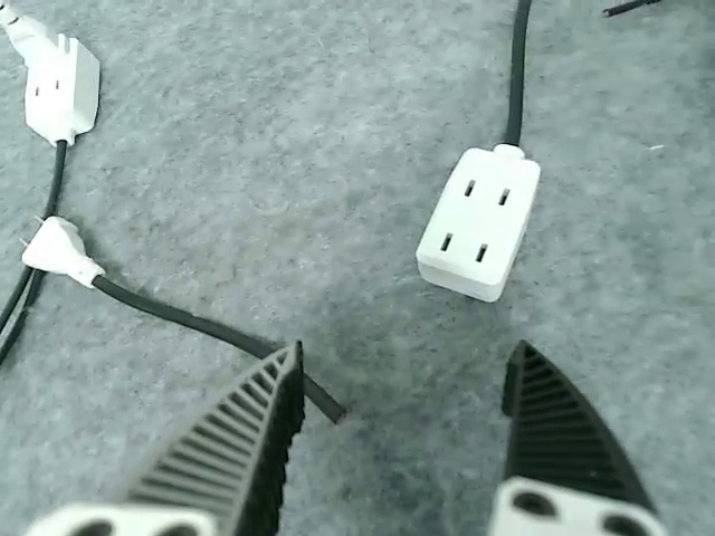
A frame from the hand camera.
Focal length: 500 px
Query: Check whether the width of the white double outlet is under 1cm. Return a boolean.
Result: False
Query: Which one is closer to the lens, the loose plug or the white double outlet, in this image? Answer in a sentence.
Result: That's the white double outlet.
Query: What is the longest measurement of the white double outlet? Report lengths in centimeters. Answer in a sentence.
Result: I'd say 5cm.
